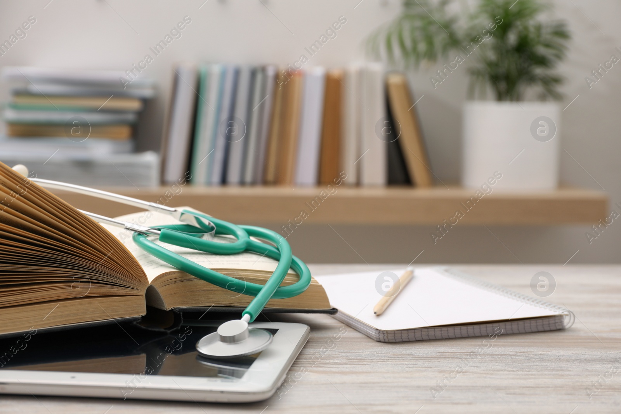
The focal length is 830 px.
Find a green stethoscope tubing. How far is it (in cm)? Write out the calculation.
Pixel: (231, 248)
Edges: (133, 233), (310, 282)
Size in pixels = sqrt((310 - 133)^2 + (282 - 233)^2) = 184 px
Actual size ≈ 12.2 cm
Distance = focal length * actual size / size in pixels = 830 * 12.2 / 184 = 55.0 cm
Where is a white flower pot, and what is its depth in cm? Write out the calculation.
Pixel: (511, 144)
Edges: (464, 141), (559, 147)
Size in pixels = sqrt((559 - 464)^2 + (147 - 141)^2) = 95 px
Actual size ≈ 14.8 cm
Distance = focal length * actual size / size in pixels = 830 * 14.8 / 95 = 129.3 cm
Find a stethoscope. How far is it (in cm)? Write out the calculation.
Pixel: (199, 239)
Edges: (20, 164), (291, 296)
Size in pixels = sqrt((291 - 20)^2 + (296 - 164)^2) = 301 px
Actual size ≈ 20.0 cm
Distance = focal length * actual size / size in pixels = 830 * 20.0 / 301 = 55.1 cm
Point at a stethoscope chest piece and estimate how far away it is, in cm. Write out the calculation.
Pixel: (234, 341)
Edges: (196, 347), (271, 335)
Size in pixels = sqrt((271 - 196)^2 + (347 - 335)^2) = 76 px
Actual size ≈ 4.6 cm
Distance = focal length * actual size / size in pixels = 830 * 4.6 / 76 = 50.2 cm
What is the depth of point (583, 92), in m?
1.479
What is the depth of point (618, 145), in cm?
149.7
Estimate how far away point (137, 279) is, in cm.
51.7
